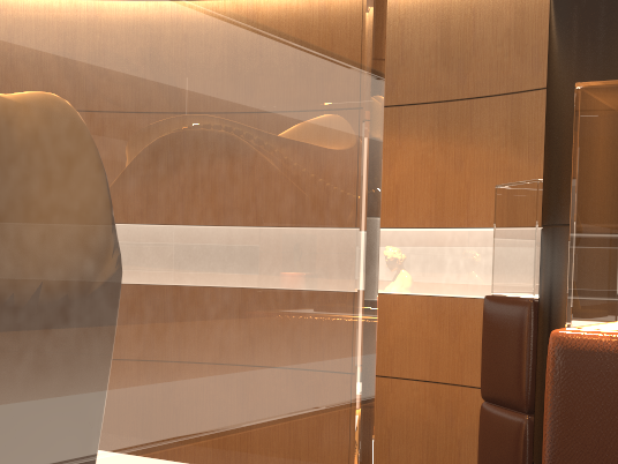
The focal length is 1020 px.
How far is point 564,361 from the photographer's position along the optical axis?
2049mm

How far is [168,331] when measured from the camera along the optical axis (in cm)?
31

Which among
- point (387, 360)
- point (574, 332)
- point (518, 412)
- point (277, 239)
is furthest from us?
point (387, 360)

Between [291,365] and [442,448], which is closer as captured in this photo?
[291,365]

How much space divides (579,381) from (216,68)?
182 cm

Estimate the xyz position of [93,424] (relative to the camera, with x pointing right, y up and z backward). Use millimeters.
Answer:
(-60, -53, -281)

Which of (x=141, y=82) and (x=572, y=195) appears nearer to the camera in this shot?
(x=141, y=82)

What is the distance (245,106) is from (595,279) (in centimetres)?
182

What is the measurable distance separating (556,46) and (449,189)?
2.54 metres

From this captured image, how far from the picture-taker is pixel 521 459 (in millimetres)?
4247

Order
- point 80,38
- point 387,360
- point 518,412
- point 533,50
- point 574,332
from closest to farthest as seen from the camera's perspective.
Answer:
point 80,38, point 574,332, point 518,412, point 533,50, point 387,360

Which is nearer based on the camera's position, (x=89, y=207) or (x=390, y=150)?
(x=89, y=207)

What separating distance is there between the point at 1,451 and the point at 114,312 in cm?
5

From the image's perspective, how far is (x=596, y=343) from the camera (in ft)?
6.63

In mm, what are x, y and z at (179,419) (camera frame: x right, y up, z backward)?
(-40, -58, -314)

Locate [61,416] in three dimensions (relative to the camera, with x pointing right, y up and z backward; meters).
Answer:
(-0.07, -0.05, -0.27)

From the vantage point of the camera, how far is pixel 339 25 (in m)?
0.40

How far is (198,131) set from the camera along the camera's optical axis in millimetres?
323

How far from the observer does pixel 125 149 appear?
29cm

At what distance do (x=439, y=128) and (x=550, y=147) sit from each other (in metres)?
2.59

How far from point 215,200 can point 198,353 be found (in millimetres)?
50

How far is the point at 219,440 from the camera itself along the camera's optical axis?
0.33 meters

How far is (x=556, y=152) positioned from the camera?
3.50 m
